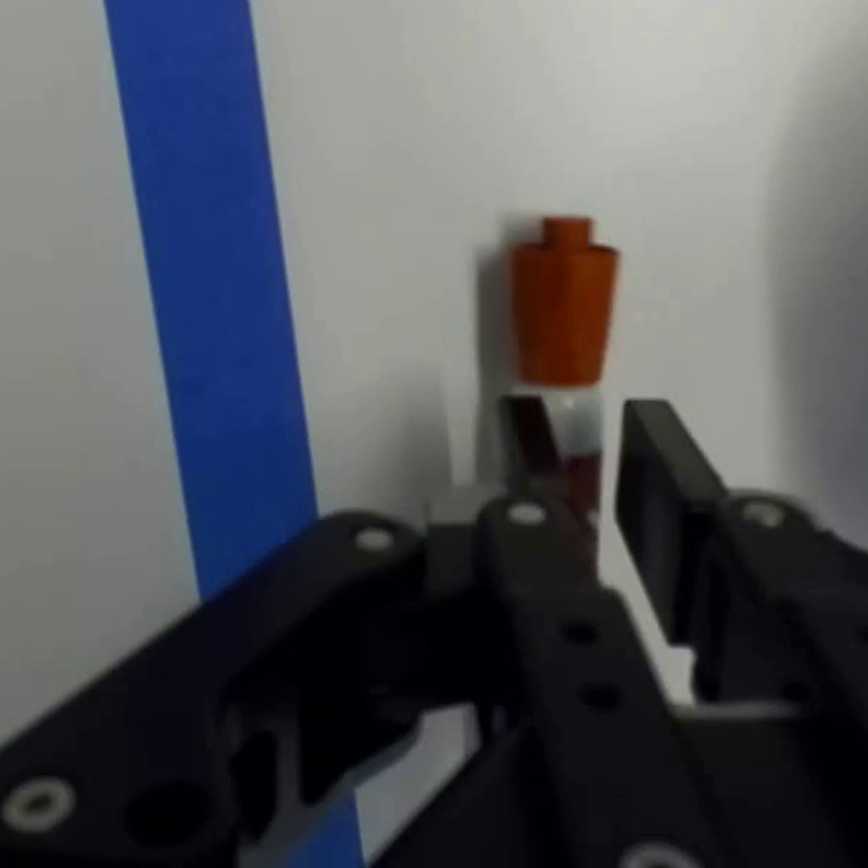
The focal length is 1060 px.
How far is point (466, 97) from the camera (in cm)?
18.3
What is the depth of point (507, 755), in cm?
9.0
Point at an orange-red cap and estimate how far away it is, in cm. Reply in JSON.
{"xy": [562, 270], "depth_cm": 17.9}
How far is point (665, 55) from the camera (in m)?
0.186
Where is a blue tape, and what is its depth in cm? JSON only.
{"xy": [253, 488], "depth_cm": 19.2}
